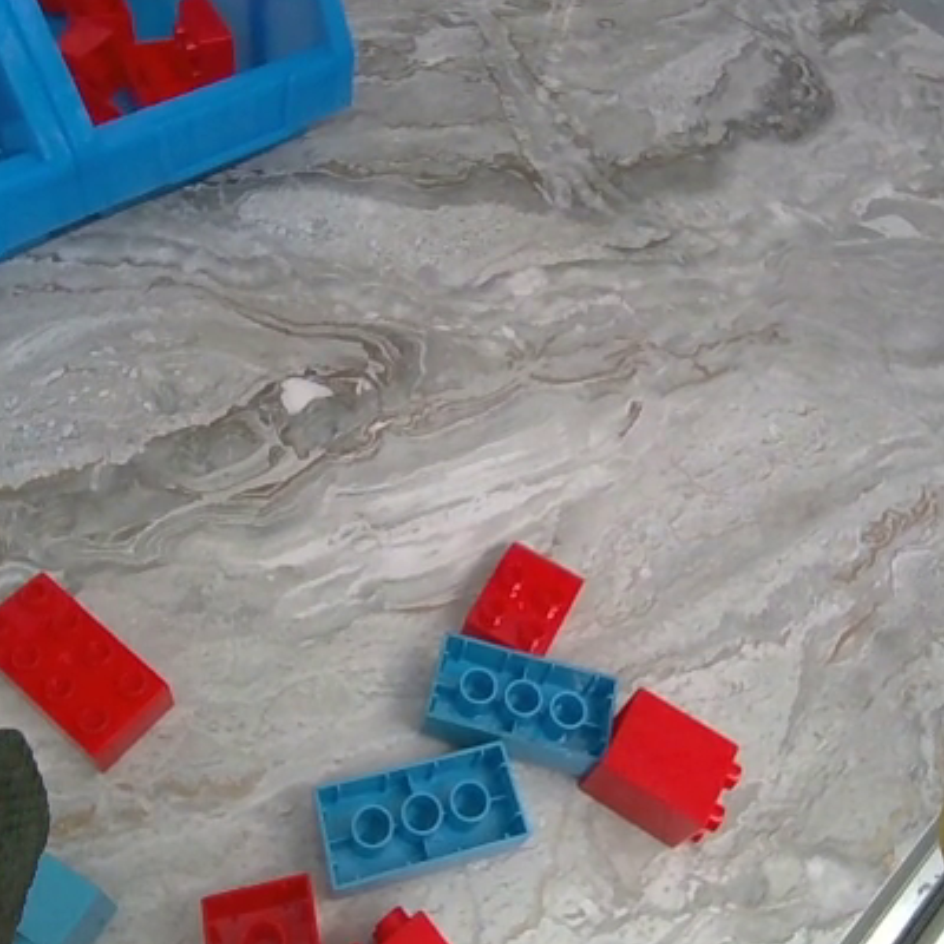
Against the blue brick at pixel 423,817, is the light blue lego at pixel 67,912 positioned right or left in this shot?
left

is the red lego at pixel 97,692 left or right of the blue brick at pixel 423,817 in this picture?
left

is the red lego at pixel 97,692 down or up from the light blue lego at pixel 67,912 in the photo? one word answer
up

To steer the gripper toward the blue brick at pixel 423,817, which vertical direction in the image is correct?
down

